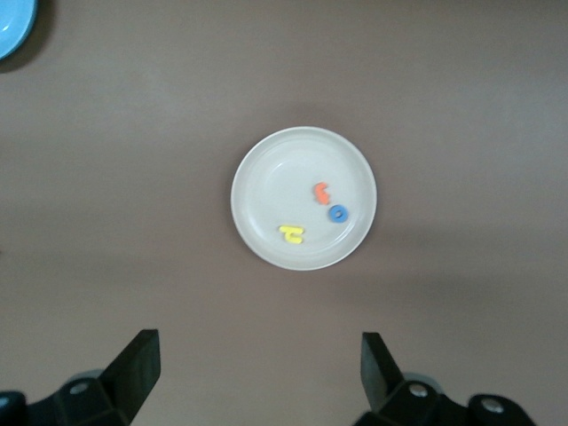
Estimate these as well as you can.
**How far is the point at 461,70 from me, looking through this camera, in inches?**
18.0 in or so.

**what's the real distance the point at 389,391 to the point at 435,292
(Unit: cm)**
Just about 44.6 cm.

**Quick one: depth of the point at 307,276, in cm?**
About 51.4 cm from the camera.

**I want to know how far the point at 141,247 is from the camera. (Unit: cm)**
I'd estimate 51.3 cm.

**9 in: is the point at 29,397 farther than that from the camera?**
Yep.

